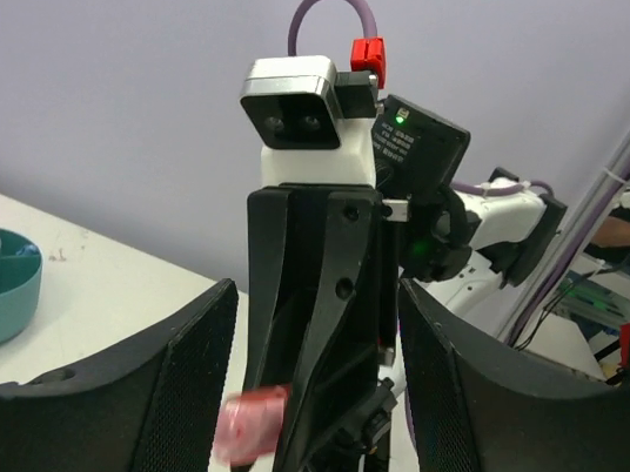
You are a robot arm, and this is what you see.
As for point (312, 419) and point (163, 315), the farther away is point (163, 315).
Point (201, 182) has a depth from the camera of 799 millimeters.
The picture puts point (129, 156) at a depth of 804 millimeters.
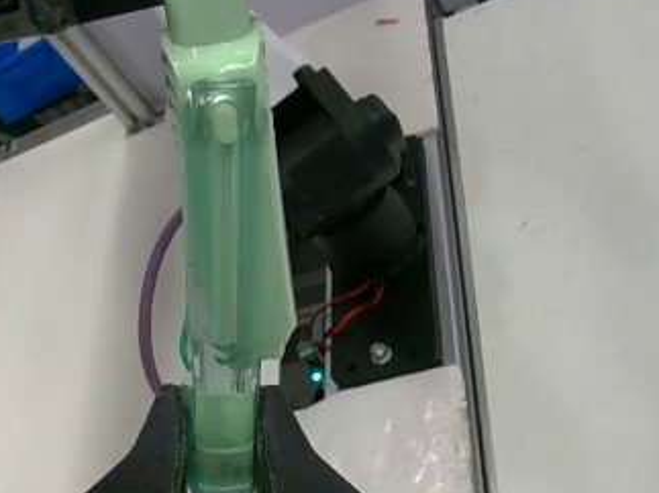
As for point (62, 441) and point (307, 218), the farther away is point (62, 441).
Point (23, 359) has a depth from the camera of 672 millimeters.
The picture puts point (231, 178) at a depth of 106 millimeters.
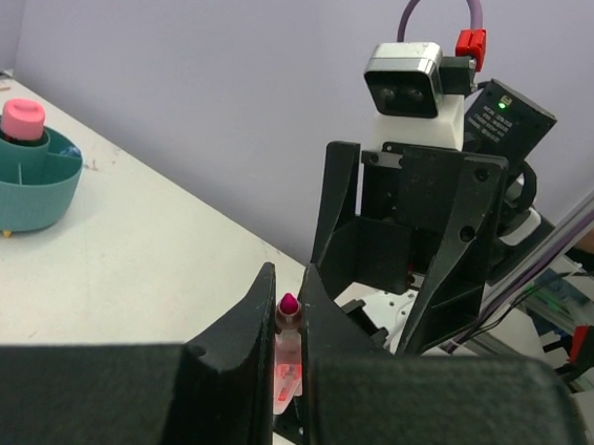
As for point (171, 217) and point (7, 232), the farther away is point (171, 217).
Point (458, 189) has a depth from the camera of 221 millimeters.
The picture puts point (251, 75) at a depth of 721 millimeters.
